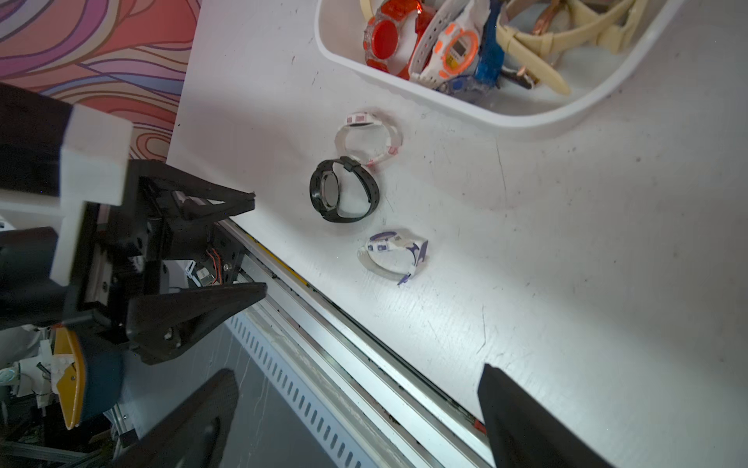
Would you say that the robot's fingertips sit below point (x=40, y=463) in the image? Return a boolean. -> false
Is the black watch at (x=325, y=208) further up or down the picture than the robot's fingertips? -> up
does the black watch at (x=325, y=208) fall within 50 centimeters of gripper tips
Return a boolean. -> true
